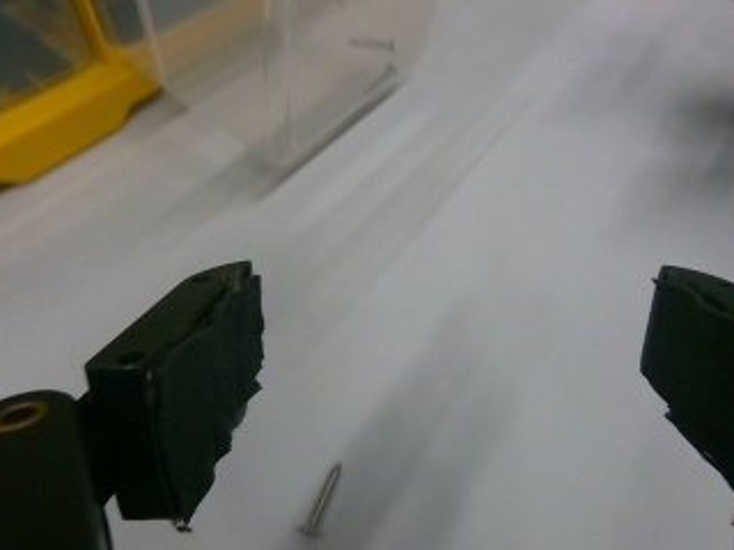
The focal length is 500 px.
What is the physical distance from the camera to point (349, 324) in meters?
0.203

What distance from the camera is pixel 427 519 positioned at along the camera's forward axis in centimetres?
16.8

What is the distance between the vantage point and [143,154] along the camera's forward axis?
0.775 ft

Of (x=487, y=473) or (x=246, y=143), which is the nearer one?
(x=487, y=473)

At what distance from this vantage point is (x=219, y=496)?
0.165 metres

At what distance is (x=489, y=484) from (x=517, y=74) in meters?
0.243

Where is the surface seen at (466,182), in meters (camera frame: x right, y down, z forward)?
(0.051, -0.047, 0.251)

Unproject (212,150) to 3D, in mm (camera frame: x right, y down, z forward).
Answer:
(-73, -60, 243)

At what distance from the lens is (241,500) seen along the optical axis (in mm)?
165

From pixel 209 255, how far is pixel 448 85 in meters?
0.171

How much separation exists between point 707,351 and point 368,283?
14.7 centimetres

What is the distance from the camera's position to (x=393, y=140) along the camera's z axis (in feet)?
0.853

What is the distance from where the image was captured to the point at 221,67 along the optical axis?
18.8 cm

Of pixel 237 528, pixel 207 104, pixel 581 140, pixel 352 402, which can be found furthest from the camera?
pixel 581 140

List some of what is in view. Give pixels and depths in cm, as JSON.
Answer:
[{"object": "slim metal screw", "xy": [322, 503], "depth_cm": 16.6}]

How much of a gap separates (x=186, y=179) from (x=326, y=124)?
0.068m

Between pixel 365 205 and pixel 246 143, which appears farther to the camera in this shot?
pixel 365 205

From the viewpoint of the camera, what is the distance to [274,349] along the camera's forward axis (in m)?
0.193
